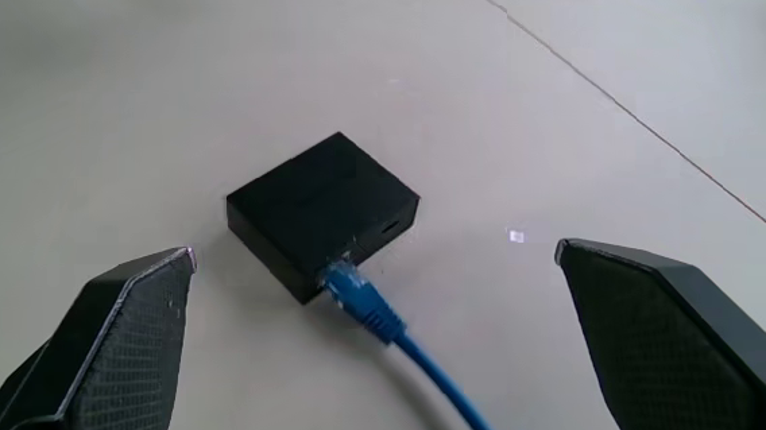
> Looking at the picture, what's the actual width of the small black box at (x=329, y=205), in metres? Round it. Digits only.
0.06
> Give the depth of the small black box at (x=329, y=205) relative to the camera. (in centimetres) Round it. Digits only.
19
